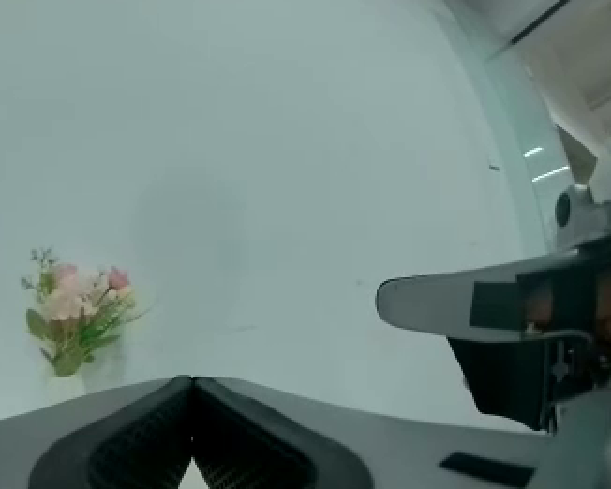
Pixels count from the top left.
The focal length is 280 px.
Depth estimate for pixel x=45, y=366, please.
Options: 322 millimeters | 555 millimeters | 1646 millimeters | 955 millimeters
322 millimeters
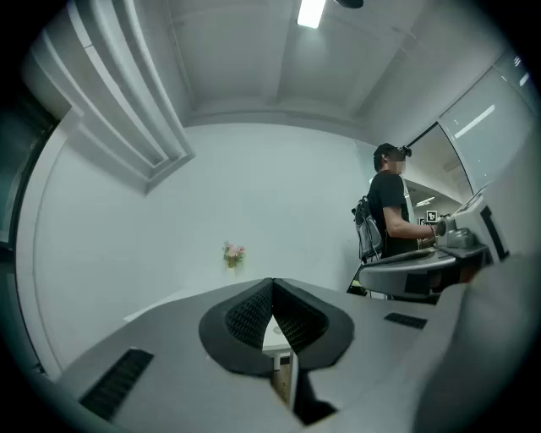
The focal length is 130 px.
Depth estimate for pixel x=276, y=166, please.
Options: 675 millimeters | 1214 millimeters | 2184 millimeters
1214 millimeters
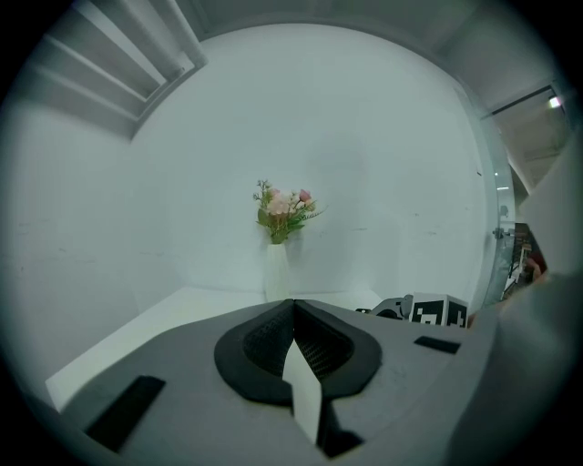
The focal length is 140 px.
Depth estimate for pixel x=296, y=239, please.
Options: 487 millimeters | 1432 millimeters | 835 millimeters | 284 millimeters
487 millimeters
